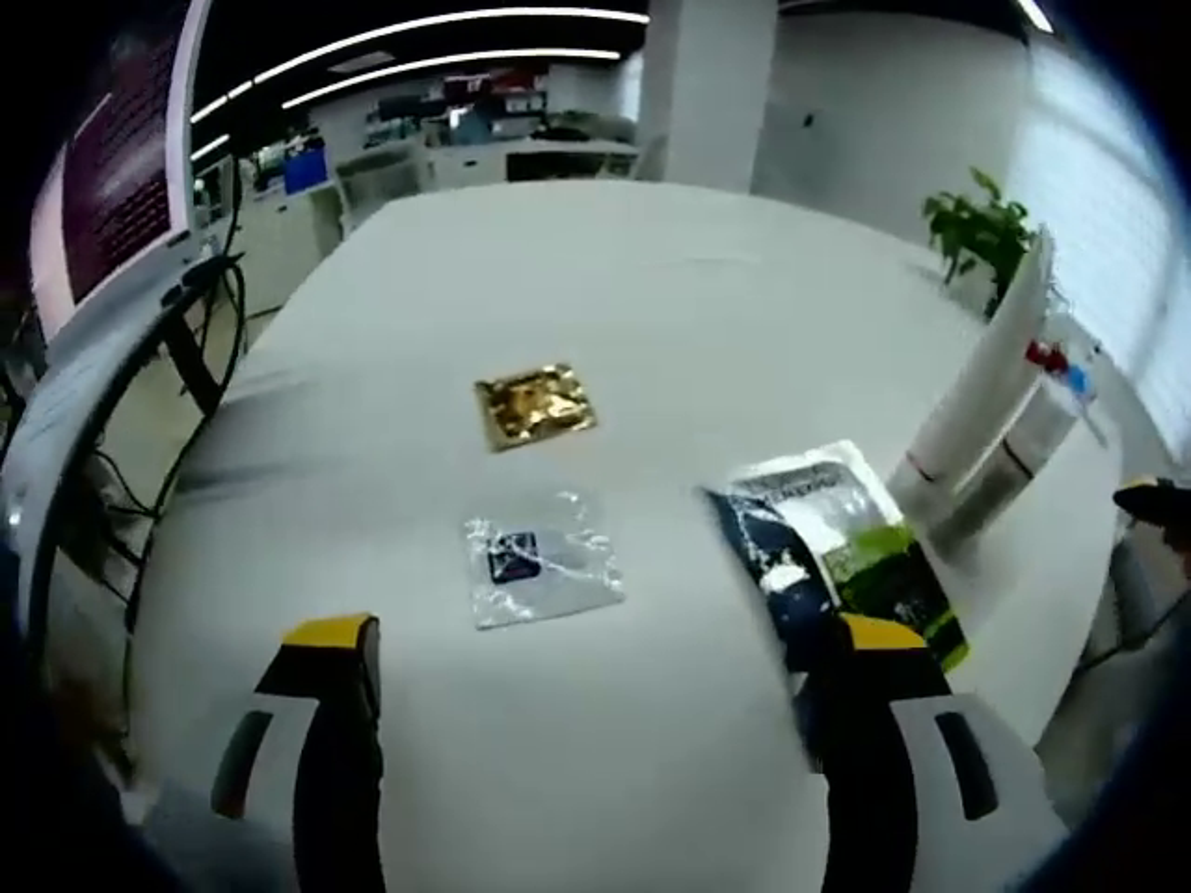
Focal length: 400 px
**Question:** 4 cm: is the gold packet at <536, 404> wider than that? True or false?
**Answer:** True.

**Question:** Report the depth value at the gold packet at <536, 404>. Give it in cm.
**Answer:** 23.7 cm.

